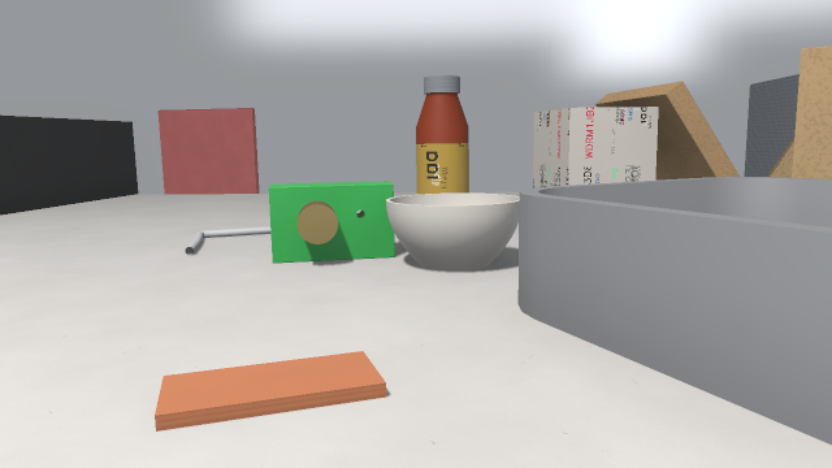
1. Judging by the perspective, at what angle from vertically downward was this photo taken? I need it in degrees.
81
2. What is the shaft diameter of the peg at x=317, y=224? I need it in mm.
26
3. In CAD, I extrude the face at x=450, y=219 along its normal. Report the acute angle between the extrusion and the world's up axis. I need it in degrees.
81
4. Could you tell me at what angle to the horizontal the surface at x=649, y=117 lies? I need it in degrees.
90
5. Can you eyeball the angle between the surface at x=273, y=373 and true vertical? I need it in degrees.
90
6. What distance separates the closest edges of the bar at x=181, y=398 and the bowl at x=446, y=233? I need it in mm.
149
